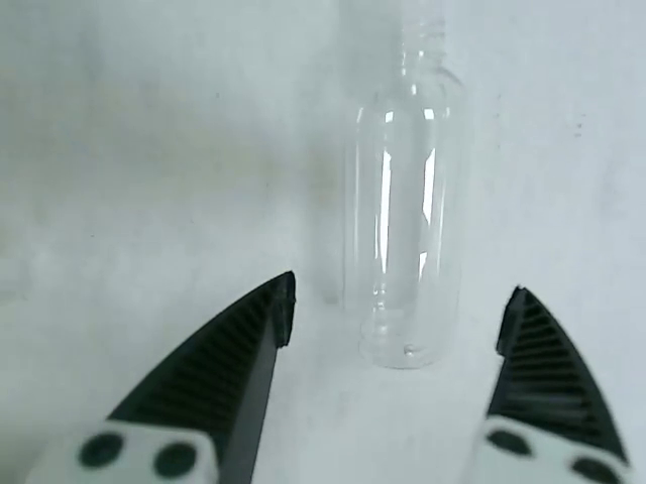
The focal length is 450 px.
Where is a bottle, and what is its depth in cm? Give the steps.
Location: (405, 160)
Edges: (345, 182), (464, 184)
Size in the image = √((464 - 345)² + (184 - 182)²) = 119 px
Real size ≈ 4.8 cm
Depth = focal length × real size / size in the image = 450 × 4.8 / 119 = 18.2 cm
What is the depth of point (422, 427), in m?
0.214
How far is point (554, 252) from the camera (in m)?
0.193
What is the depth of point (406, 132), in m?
0.176
